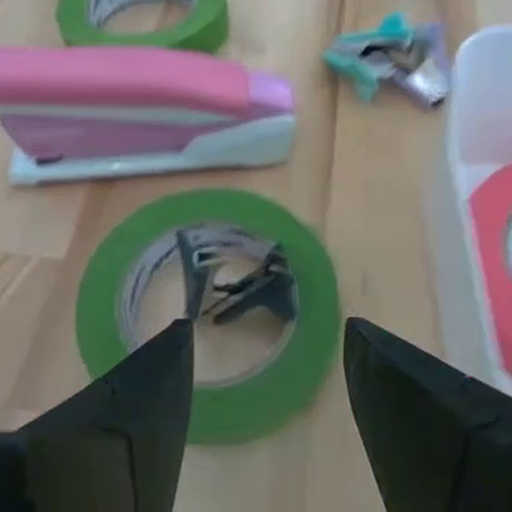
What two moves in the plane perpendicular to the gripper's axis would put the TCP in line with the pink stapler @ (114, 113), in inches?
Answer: It's 2.7 in left and 1.7 in up.
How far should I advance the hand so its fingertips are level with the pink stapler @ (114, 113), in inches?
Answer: 5.7 in in the pointing direction.
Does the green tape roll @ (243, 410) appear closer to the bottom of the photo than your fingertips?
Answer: Yes.
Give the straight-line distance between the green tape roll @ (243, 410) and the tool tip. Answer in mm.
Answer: 84 mm away.
